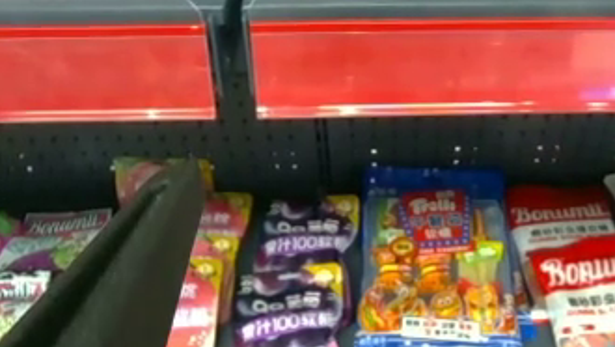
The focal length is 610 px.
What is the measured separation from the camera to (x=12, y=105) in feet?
1.058

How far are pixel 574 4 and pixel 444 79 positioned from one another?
0.069m

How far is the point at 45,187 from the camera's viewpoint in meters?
0.801

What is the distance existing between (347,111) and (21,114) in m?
0.163

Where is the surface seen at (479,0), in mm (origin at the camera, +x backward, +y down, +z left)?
(-273, -79, -79)

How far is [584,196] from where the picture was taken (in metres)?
0.672

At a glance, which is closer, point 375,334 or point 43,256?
point 375,334

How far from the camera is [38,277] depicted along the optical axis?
0.659m

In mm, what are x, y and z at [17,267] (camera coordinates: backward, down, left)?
(-696, 103, 308)

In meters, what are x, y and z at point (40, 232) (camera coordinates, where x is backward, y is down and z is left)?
(-0.742, 0.069, 0.303)

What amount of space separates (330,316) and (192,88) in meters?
0.362

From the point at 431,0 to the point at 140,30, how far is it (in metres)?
0.133

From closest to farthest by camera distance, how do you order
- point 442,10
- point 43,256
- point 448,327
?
point 442,10, point 448,327, point 43,256

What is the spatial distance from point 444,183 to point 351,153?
0.118m

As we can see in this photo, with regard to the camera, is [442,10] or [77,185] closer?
[442,10]

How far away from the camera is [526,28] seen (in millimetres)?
270

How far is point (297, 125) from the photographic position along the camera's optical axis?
72.0 cm

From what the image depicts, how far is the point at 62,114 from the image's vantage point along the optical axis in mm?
321

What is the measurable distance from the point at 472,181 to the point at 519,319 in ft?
0.568

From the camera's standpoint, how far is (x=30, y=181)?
31.51 inches

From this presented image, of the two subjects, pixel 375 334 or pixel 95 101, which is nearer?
pixel 95 101

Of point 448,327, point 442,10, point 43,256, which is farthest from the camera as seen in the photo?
point 43,256

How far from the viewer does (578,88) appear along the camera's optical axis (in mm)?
285
